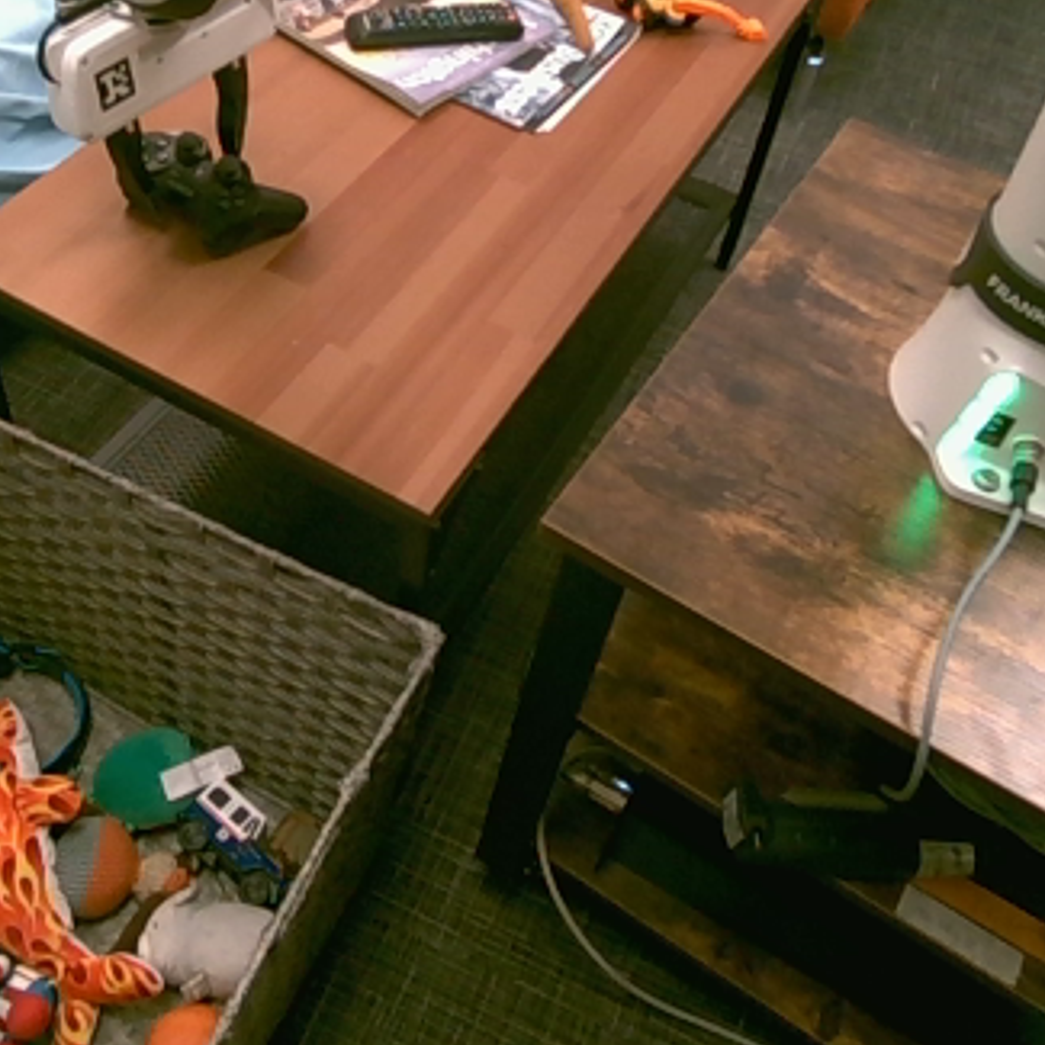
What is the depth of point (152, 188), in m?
0.97
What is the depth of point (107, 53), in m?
0.87
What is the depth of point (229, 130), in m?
1.02
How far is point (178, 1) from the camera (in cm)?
73.4
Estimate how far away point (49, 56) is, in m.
0.85
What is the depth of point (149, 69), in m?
0.91
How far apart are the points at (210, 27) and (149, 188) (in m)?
0.13
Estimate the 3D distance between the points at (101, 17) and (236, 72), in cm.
13.9
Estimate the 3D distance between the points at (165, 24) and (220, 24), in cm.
6.2
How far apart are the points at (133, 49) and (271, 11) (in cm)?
13.1
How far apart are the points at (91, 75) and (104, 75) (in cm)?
1.4
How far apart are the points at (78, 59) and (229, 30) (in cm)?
13.7
